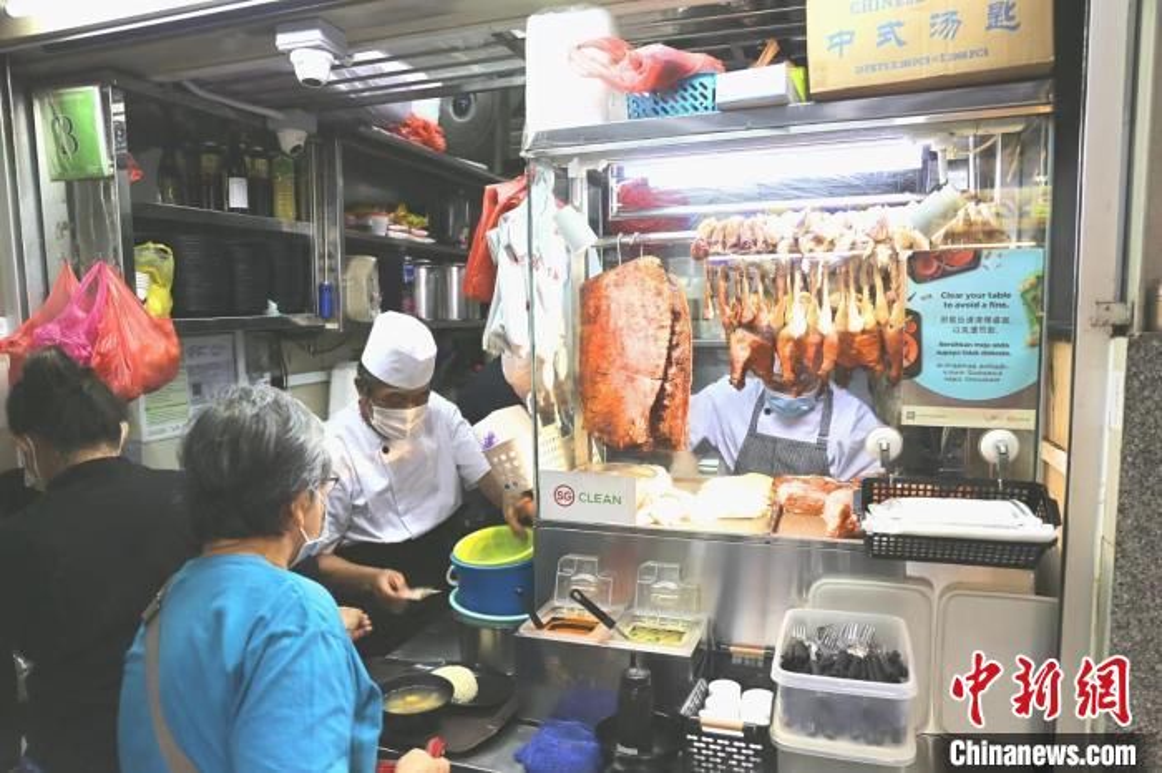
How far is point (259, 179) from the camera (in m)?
3.584
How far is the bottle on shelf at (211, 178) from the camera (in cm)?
338.1
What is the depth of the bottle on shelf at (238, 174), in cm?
340.8
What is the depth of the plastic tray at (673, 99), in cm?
191.9
